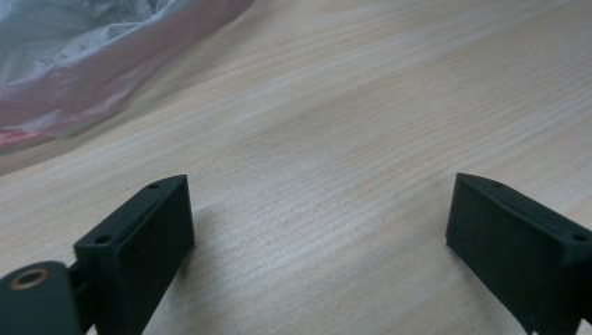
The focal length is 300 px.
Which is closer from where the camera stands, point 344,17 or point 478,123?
point 478,123

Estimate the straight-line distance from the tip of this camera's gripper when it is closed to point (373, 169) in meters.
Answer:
0.021

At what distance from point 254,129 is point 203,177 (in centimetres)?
2.9

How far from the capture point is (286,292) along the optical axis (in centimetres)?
9.5

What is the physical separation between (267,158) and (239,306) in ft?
0.174

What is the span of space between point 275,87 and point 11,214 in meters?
0.109

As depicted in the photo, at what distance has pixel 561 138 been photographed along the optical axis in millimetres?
123

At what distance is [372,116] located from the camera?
0.420 feet

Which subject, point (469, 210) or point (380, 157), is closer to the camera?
point (469, 210)

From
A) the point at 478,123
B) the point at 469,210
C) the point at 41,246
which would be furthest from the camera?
the point at 478,123

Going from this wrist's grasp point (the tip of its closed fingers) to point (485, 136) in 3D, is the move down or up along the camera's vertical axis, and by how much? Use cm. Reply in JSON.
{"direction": "up", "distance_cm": 2.0}

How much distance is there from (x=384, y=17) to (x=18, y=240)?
18.4 centimetres

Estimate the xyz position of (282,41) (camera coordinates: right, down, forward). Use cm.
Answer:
(-0.6, -6.3, 14.9)

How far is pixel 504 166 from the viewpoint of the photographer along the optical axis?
11.7 centimetres

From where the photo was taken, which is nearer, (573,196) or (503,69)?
(573,196)

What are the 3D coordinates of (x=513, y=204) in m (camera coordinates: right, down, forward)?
(0.049, 0.008, 0.068)

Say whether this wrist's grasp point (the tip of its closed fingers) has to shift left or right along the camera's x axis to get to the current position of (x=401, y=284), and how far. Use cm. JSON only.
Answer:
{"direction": "right", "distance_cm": 2.4}

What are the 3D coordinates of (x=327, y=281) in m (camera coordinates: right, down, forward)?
(0.010, 0.036, 0.096)

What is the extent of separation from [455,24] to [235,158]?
0.439ft

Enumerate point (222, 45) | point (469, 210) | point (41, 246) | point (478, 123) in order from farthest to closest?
1. point (222, 45)
2. point (478, 123)
3. point (41, 246)
4. point (469, 210)

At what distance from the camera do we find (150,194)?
0.076 metres

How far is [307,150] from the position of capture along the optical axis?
0.120m

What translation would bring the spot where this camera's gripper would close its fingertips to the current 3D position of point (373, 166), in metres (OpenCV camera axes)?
(0.020, -0.008, 0.003)

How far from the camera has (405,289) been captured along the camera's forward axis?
0.095 meters

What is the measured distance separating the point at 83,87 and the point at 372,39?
127 mm

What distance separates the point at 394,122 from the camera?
12.7cm

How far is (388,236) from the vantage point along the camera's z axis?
0.104m
